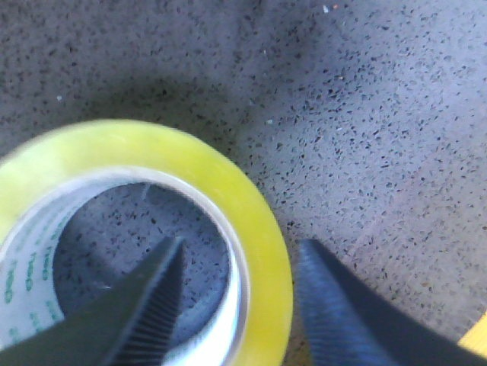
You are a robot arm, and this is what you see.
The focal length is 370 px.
How far is the tape near x=73, y=163 beyond where the jaws currently end, along the gripper axis, in inches? Digits only. Answer: 0.3
Determine the lateral and vertical displacement of the end effector required to align it with the tape near x=73, y=163 in the end effector's frame. Answer in inches. Answer: left: 2.1, up: 1.4
